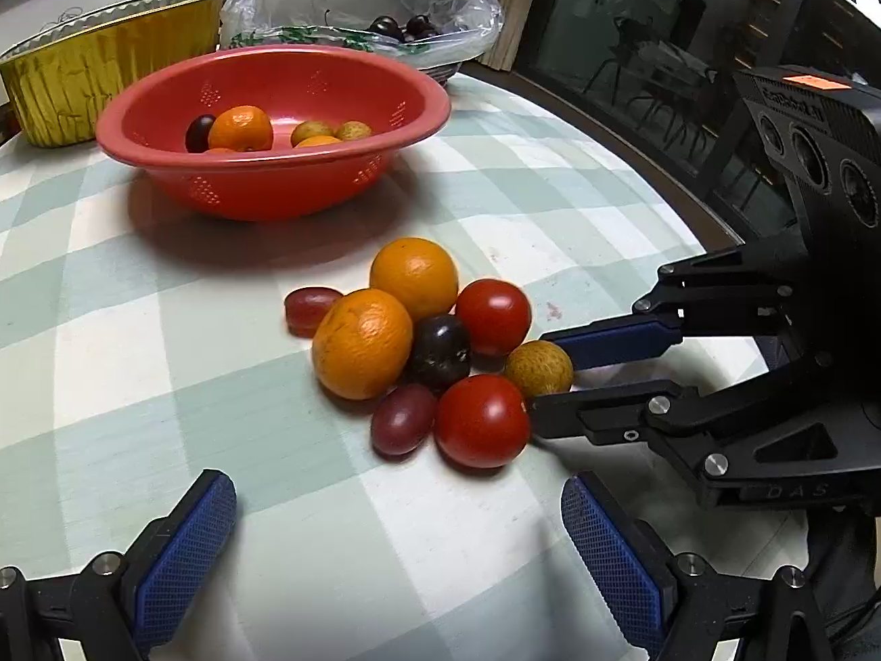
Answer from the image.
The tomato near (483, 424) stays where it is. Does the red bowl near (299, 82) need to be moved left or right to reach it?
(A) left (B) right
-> B
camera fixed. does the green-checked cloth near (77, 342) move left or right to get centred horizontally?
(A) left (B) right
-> B
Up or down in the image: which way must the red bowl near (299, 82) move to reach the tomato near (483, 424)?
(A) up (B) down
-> B
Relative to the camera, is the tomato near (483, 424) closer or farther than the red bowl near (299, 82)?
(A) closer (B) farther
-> A
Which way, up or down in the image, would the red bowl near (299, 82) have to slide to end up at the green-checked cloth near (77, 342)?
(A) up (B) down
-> B
